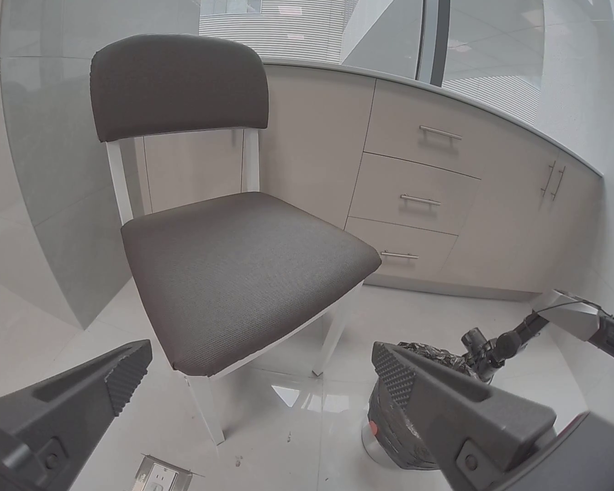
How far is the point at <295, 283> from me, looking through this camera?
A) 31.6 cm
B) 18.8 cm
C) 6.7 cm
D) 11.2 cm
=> A
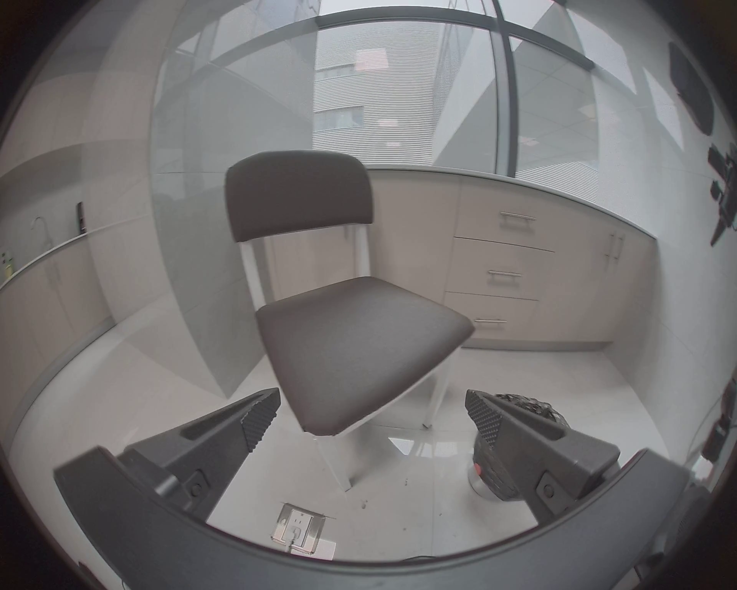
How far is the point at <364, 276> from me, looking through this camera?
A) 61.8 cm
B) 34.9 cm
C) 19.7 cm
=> A
